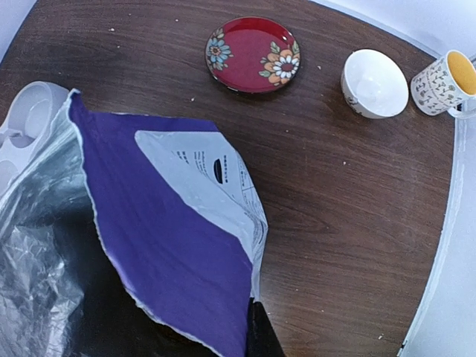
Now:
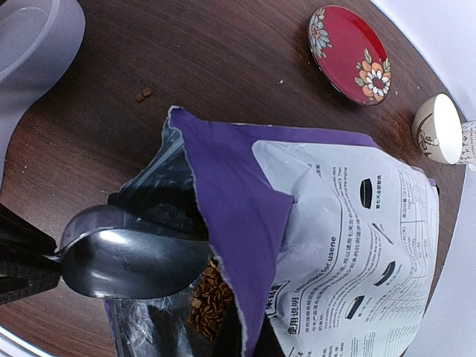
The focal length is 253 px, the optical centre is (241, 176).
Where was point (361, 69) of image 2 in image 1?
[267, 62]
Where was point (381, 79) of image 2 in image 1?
[291, 62]
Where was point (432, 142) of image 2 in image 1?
[353, 101]
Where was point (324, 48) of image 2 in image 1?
[226, 60]
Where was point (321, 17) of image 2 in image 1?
[220, 36]
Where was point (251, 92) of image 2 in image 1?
[171, 114]
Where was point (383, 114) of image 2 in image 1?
[302, 92]
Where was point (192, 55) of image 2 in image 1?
[132, 103]
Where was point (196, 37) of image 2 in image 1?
[133, 90]
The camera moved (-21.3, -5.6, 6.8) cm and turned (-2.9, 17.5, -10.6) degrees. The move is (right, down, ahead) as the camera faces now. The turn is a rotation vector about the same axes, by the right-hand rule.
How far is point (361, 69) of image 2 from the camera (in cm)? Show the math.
Same point in image 1: (267, 62)
Lens distortion: too large to triangulate
Depth by eye ~ 31.4 cm
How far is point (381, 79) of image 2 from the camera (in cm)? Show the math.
Same point in image 1: (291, 62)
Lens distortion: too large to triangulate
Depth by eye ~ 32.3 cm
